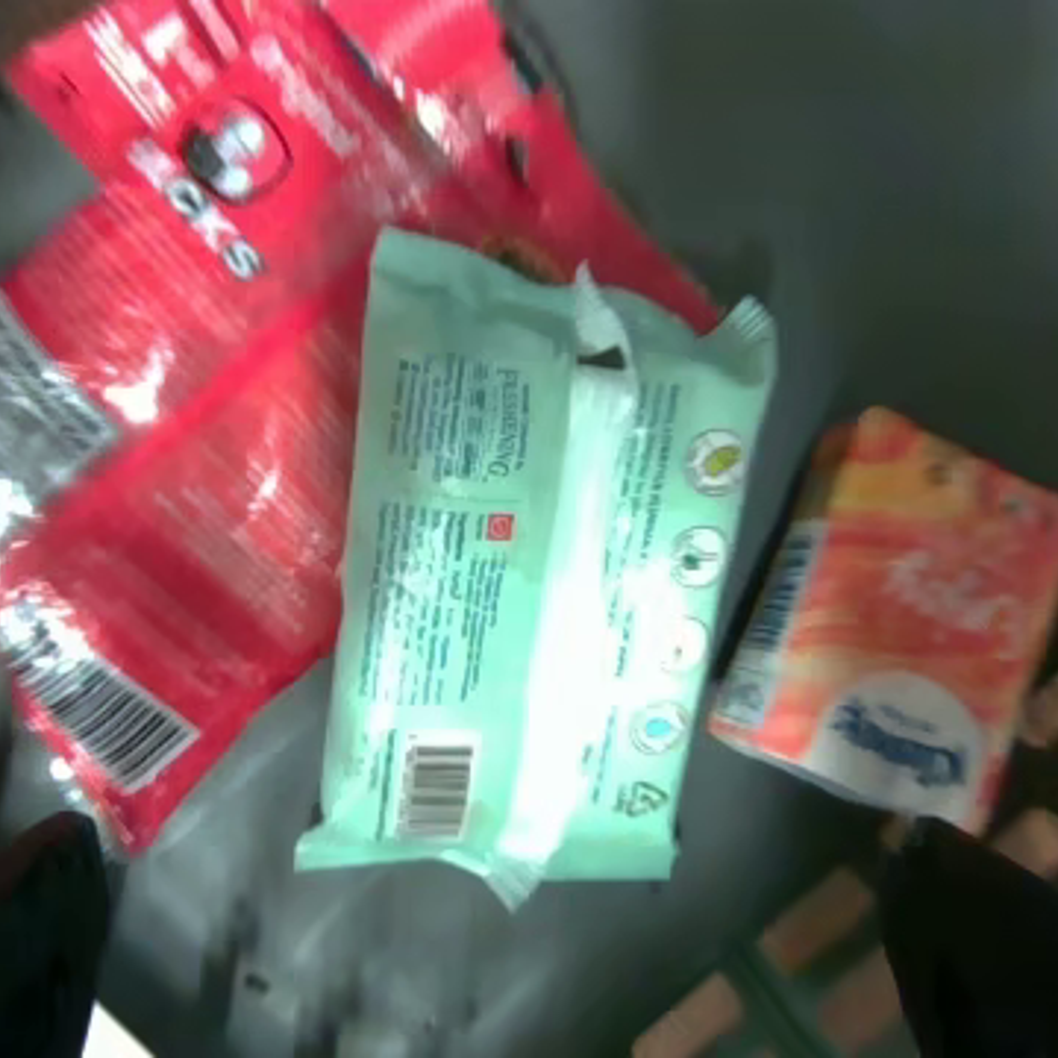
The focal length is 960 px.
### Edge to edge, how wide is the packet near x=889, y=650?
Around 5.5 centimetres.

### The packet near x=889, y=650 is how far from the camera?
Around 18.9 centimetres.

